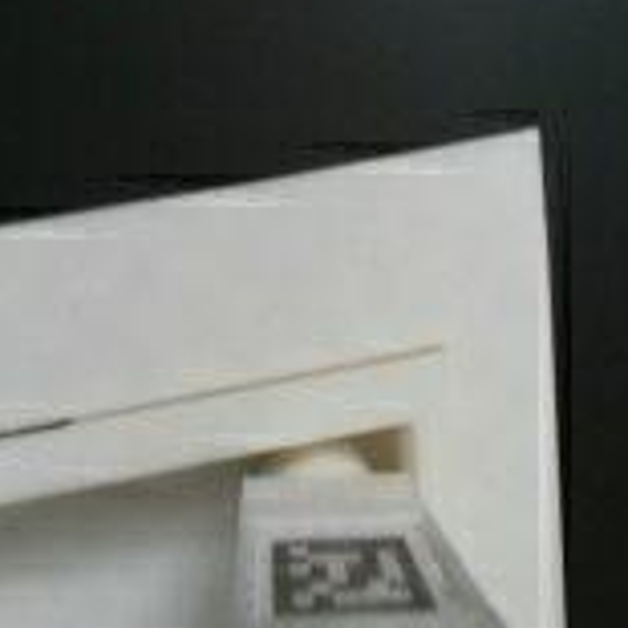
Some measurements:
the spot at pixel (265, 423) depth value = 4.5 inches
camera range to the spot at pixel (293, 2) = 5.6 inches
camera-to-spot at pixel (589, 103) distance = 5.8 inches
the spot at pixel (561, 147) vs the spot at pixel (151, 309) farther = the spot at pixel (561, 147)
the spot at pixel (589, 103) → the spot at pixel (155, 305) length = 4.0 inches
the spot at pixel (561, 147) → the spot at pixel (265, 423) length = 3.1 inches
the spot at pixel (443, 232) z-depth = 4.6 inches
